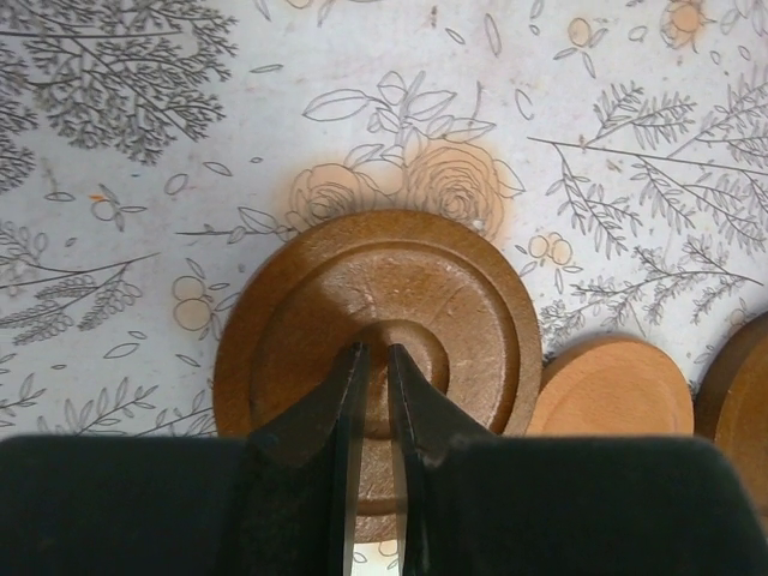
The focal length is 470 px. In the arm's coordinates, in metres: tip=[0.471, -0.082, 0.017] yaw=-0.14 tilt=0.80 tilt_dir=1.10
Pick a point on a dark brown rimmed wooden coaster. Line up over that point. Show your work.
Dark brown rimmed wooden coaster: pixel (732, 401)
Where the gripper would land: (375, 352)
Offset right in the image ≈ 0.158 m
Offset up in the image ≈ -0.032 m
Image right, in the arm's axes = (cos(yaw), sin(yaw)) = (cos(-0.14), sin(-0.14)) = (0.990, -0.140)
Image up, in the arm's axes = (-sin(yaw), cos(yaw)) = (0.140, 0.990)
Move = offset right × image right + offset up × image up = 0.158 × (0.990, -0.140) + (-0.032) × (0.140, 0.990) = (0.152, -0.054) m
Goal = tip + move = (0.471, -0.082) + (0.152, -0.054) = (0.623, -0.136) m
Length of the move = √(0.152² + (-0.054)²) = 0.161 m
Lined up before the move (within 0.02 m)? 0.161 ≥ 0.02, so no
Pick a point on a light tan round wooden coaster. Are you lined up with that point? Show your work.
Light tan round wooden coaster: pixel (612, 387)
Where the gripper would land: (375, 352)
Offset right in the image ≈ 0.097 m
Offset up in the image ≈ -0.021 m
Image right, in the arm's axes = (cos(yaw), sin(yaw)) = (cos(-0.14), sin(-0.14)) = (0.990, -0.140)
Image up, in the arm's axes = (-sin(yaw), cos(yaw)) = (0.140, 0.990)
Move = offset right × image right + offset up × image up = 0.097 × (0.990, -0.140) + (-0.021) × (0.140, 0.990) = (0.093, -0.034) m
Goal = tip + move = (0.471, -0.082) + (0.093, -0.034) = (0.564, -0.116) m
Length of the move = √(0.093² + (-0.034)²) = 0.099 m
Lined up (within 0.02 m)? 0.099 ≥ 0.02, so no
